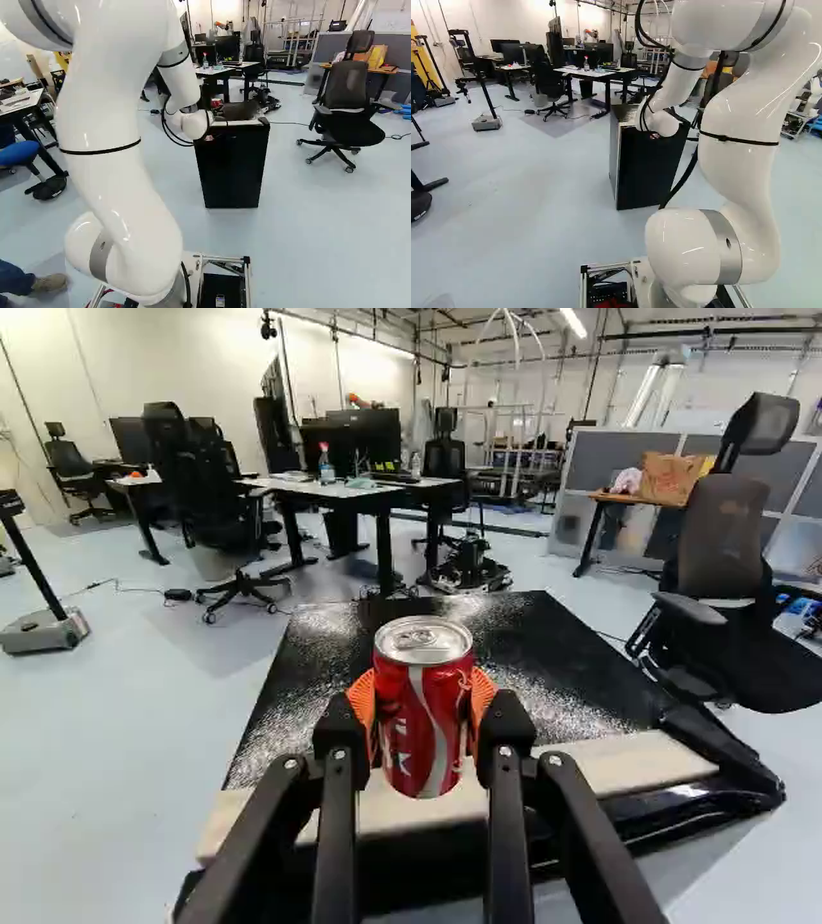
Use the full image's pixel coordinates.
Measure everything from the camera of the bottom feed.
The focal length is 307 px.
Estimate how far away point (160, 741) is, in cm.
121.4
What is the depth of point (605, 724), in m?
0.315
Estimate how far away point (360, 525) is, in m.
4.276
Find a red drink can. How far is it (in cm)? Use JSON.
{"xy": [423, 708], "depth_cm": 15.7}
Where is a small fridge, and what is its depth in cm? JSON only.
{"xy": [539, 648], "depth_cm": 42.8}
